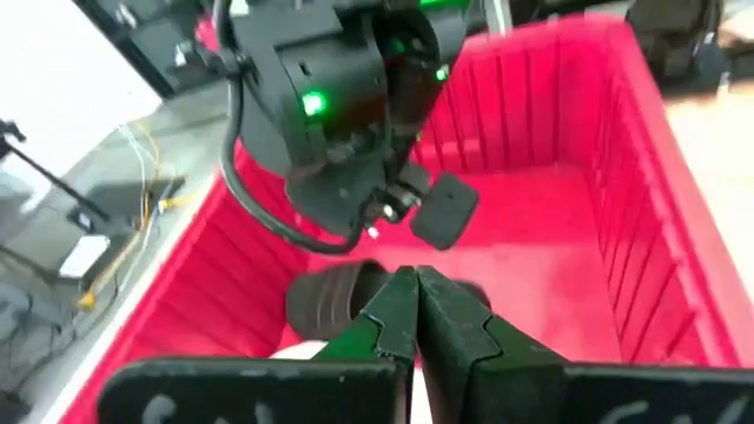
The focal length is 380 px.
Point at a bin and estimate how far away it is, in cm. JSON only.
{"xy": [590, 247], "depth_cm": 45.1}
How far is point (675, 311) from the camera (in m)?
0.224
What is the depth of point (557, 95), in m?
0.467
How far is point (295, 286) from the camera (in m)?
0.520
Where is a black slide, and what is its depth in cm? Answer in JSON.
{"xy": [328, 295], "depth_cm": 46.9}
